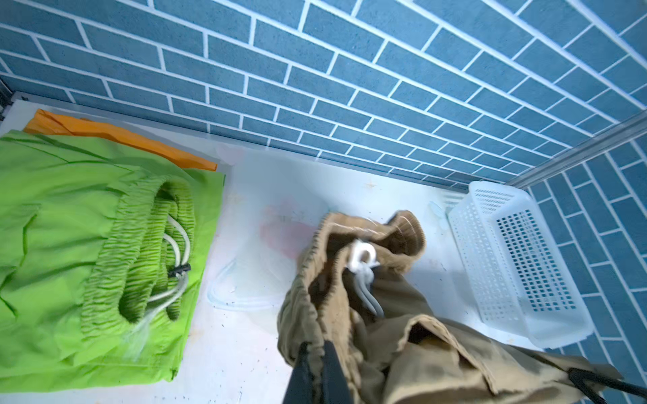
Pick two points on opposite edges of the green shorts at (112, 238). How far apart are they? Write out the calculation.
Physical size ~ 36.0 cm
Edge pixels: (112, 126), (112, 386)
Size in the image = 386 - 126 = 260 px
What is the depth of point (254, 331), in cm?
36.0
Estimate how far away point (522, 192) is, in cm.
66.3
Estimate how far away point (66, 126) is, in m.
0.36
